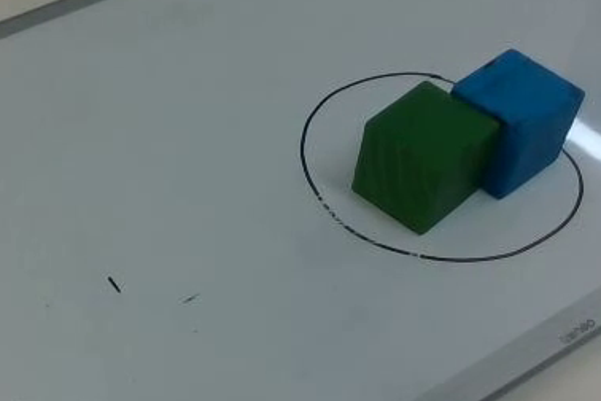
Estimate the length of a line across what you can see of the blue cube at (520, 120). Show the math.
True size: about 6.6 cm
Endpoints: (484, 66), (550, 164)
Apparent size = sqrt((550 - 484)^2 + (164 - 66)^2) = 118 px
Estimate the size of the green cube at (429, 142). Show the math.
True size: about 6.6 cm
Endpoints: (389, 213), (454, 99)
Apparent size = sqrt((454 - 389)^2 + (213 - 99)^2) = 131 px
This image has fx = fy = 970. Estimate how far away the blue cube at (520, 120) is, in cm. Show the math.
Distance = focal length * true size / apparent size = 970 * 6.6 / 118 = 54.3 cm
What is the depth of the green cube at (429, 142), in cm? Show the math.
Distance = focal length * true size / apparent size = 970 * 6.6 / 131 = 48.9 cm
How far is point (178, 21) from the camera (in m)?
0.645
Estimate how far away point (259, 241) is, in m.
0.516
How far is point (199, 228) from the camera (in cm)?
52.3
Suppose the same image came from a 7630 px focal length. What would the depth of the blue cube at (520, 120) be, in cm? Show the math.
Distance = focal length * true size / apparent size = 7630 * 6.6 / 118 = 426.8 cm
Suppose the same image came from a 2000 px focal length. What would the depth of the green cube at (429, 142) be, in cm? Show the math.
Distance = focal length * true size / apparent size = 2000 * 6.6 / 131 = 100.8 cm
